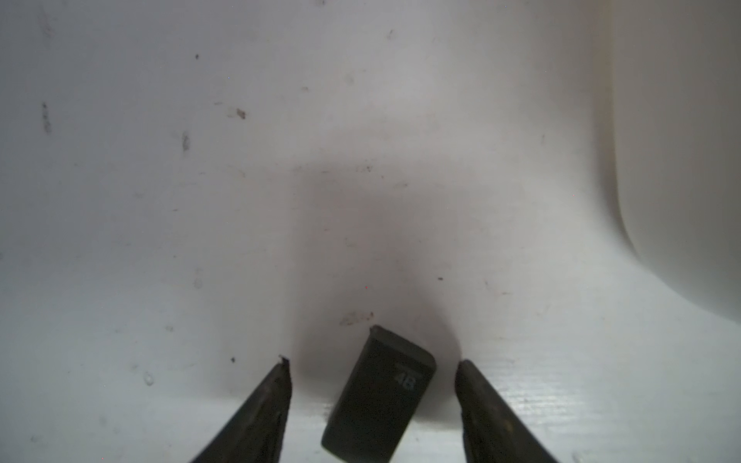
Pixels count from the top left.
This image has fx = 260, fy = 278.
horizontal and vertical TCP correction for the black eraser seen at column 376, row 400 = right by 3mm; down by 5mm
